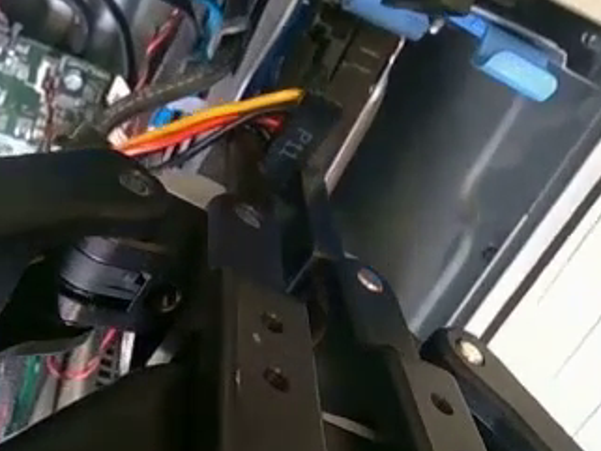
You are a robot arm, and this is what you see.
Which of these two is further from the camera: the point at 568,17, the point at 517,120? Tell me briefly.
the point at 517,120
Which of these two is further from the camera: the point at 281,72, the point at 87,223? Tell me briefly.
the point at 281,72
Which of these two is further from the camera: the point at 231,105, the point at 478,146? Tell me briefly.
the point at 478,146
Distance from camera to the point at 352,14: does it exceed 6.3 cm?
yes
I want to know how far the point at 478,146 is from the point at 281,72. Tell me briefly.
It comes to 7.2 cm.
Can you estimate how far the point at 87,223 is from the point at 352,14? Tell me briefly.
Around 7.6 cm, point to point.
